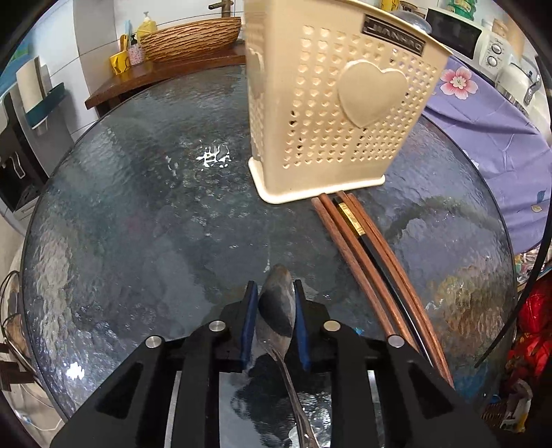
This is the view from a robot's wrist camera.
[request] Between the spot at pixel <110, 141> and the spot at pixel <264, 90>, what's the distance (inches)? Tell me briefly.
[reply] Somewhere around 11.3 inches.
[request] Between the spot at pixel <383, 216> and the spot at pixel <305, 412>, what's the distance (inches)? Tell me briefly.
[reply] Somewhere around 6.8 inches.
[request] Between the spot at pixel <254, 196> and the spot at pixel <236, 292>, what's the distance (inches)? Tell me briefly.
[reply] Somewhere around 3.3 inches.
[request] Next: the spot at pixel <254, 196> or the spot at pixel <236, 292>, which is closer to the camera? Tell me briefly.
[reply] The spot at pixel <236, 292>, it seems.
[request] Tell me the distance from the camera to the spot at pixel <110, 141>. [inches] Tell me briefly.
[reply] About 9.0 inches from the camera.
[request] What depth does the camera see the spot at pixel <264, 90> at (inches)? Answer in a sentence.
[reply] It's 3.8 inches away.
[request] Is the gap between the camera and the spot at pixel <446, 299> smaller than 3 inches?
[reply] No
